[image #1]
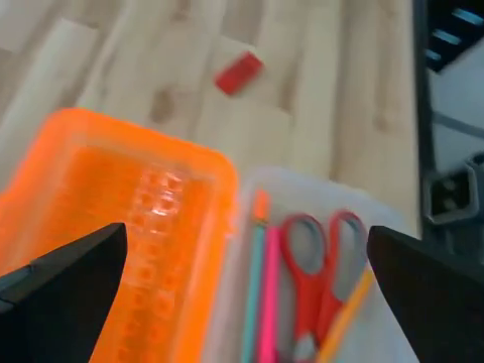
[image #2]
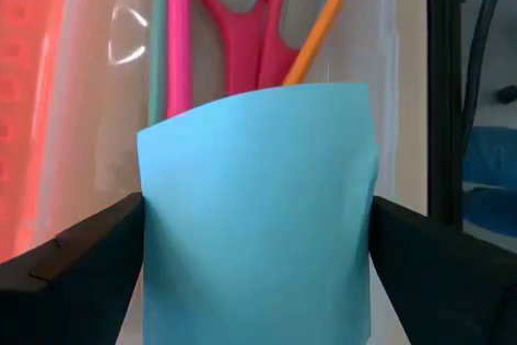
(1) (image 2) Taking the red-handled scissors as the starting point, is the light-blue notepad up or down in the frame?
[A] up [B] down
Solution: B
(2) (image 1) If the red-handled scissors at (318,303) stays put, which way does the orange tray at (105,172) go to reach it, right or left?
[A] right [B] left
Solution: A
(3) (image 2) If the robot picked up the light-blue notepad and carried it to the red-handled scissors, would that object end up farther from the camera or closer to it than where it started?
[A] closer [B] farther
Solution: B
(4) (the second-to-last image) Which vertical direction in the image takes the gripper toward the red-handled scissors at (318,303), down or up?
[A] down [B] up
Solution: A
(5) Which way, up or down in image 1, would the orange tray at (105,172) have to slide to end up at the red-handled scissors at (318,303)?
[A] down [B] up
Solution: A
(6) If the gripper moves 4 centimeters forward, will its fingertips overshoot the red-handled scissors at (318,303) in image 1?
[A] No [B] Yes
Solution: A
